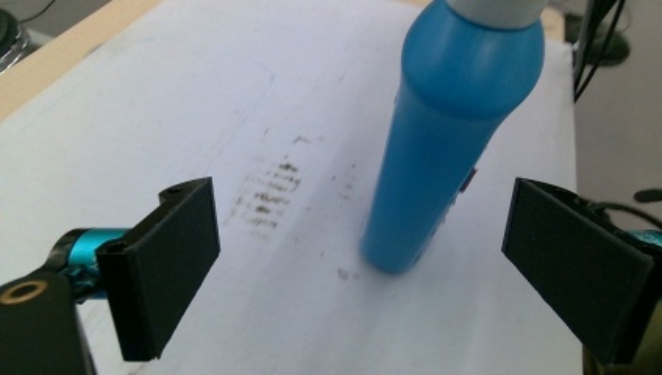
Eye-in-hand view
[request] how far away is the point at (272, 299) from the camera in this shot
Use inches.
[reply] About 8.9in
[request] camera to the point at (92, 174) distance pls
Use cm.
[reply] About 27.8cm
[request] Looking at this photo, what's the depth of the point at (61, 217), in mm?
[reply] About 255mm
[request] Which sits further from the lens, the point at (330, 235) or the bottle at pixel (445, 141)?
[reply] The point at (330, 235)
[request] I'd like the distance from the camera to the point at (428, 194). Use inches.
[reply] About 6.3in
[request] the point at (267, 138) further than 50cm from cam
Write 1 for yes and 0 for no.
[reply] 0
